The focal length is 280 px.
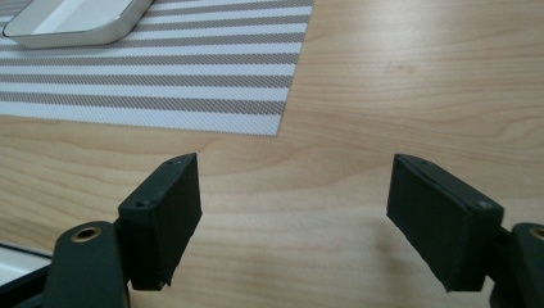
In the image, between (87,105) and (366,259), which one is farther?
(87,105)

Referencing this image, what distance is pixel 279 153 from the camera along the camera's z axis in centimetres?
15.3

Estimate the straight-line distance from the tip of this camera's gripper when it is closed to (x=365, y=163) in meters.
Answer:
0.046

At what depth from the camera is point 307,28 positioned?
0.676 ft

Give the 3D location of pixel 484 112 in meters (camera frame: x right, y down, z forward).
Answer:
(0.107, -0.021, 0.139)

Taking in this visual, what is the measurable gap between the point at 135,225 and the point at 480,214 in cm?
7.9

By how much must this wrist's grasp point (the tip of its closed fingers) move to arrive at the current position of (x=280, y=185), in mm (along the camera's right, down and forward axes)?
(-4, 10, 30)

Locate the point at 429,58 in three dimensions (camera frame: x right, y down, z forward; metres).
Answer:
(0.094, -0.057, 0.166)

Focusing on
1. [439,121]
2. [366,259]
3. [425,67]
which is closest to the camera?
[366,259]

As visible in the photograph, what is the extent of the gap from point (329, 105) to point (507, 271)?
0.116 meters

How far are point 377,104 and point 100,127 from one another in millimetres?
185

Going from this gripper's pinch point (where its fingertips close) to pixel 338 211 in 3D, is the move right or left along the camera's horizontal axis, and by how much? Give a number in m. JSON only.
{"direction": "right", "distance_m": 0.022}

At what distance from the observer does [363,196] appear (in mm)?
129

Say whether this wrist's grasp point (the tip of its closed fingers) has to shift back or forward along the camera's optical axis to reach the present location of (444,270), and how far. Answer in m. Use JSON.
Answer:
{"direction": "back", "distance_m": 0.040}

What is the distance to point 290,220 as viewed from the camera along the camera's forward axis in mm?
131

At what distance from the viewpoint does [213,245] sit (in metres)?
0.133

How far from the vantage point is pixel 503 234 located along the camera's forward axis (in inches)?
2.61

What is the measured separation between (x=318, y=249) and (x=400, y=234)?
0.116ft

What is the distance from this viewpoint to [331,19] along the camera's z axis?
0.674ft

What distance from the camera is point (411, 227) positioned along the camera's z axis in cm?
8.6

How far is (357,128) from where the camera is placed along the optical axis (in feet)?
0.493

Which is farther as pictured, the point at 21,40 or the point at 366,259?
the point at 21,40

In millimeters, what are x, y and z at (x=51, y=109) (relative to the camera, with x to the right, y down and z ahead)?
(-176, -35, 222)

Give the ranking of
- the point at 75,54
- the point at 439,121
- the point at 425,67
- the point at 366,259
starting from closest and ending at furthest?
the point at 366,259 → the point at 439,121 → the point at 425,67 → the point at 75,54

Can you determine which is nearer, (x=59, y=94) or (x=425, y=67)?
(x=425, y=67)

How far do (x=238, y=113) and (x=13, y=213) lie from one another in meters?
0.152

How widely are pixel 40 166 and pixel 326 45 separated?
0.213 meters
